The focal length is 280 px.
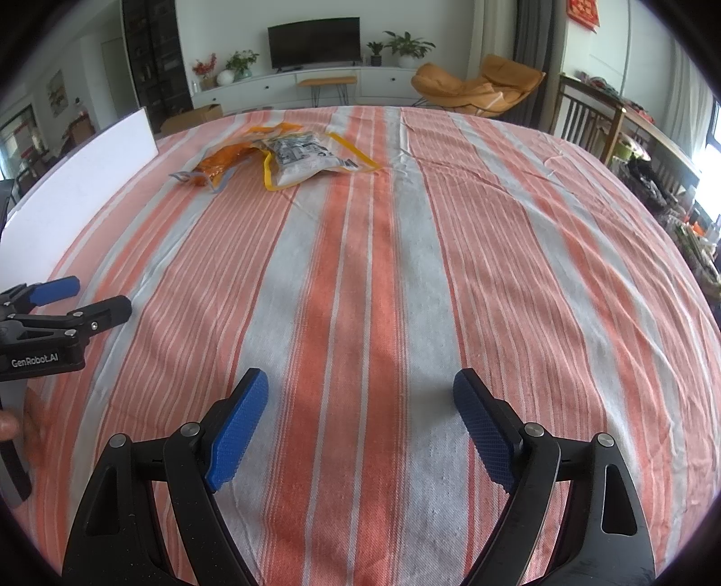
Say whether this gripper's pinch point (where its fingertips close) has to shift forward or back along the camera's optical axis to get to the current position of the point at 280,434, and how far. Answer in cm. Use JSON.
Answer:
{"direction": "back", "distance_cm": 2.9}

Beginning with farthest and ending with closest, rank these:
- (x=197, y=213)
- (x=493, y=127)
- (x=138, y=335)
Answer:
1. (x=493, y=127)
2. (x=197, y=213)
3. (x=138, y=335)

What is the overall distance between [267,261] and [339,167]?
4.05 inches

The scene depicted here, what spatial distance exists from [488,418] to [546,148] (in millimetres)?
434

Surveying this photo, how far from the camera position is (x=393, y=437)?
0.099 m

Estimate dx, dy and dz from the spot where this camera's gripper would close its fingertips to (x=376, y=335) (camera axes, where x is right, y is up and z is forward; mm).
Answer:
(7, 20, -1)

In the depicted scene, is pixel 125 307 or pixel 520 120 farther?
pixel 520 120

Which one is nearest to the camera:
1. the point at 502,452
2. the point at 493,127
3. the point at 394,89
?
the point at 502,452

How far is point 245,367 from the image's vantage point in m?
0.119

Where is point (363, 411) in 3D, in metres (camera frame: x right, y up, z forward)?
(0.002, -0.046, 0.106)

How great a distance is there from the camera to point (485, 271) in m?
0.150

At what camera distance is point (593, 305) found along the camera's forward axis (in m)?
0.132

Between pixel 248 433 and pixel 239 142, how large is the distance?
0.304 meters

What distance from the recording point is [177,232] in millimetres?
189

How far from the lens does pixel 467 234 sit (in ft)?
0.563

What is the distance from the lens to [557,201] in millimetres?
207

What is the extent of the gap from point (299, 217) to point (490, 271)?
0.131 meters

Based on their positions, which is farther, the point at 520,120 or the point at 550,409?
the point at 520,120

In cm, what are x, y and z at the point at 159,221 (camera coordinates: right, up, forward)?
(-18.6, 7.2, 20.4)

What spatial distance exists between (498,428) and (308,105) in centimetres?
272.5

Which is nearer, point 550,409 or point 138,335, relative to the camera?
point 550,409

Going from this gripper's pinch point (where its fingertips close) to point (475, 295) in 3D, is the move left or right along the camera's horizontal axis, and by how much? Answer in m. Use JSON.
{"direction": "right", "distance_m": 0.062}

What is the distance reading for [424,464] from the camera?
0.091 meters

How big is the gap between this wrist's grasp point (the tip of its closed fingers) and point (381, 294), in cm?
4.2

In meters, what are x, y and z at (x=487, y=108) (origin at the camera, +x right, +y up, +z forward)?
(0.731, 1.072, 1.165)

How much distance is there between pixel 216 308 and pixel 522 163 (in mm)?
341

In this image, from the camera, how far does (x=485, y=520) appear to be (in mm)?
73
